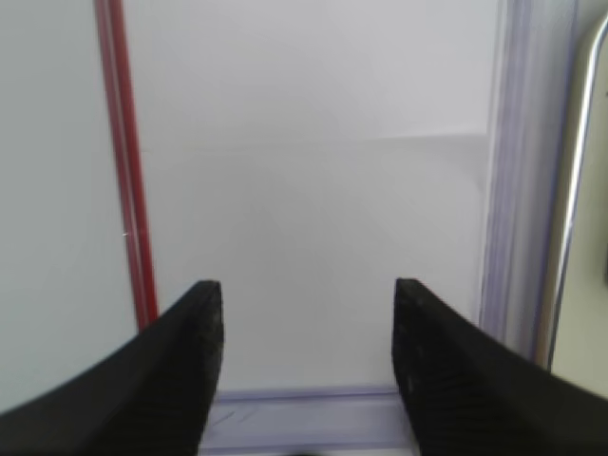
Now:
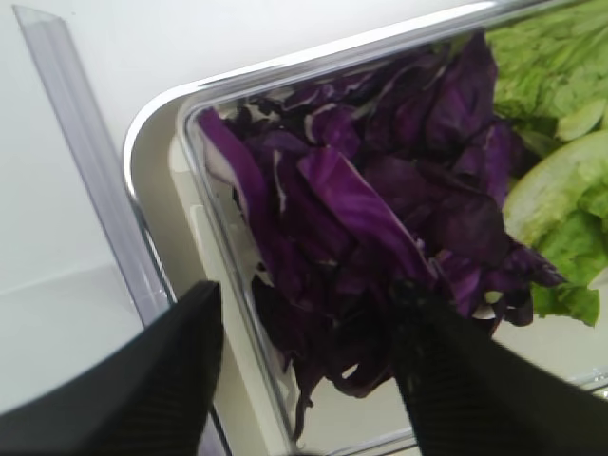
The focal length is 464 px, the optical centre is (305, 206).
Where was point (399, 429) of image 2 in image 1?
out of view
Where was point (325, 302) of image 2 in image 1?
out of view
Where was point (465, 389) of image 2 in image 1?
on the gripper
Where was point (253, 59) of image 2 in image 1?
out of view
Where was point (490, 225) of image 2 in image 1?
out of view
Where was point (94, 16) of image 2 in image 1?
out of view
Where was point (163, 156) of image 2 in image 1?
[588, 40]
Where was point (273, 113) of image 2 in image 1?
out of view
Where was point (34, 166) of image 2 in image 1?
[466, 21]
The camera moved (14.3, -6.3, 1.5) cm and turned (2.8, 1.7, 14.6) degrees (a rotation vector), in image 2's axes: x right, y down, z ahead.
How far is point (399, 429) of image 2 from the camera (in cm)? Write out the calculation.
Same point in image 1: out of view, so can't triangulate
Depth by eye ≈ 22.1 cm
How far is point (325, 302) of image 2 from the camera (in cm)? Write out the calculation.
Same point in image 1: out of view, so can't triangulate
Depth by eye ≈ 16.9 cm
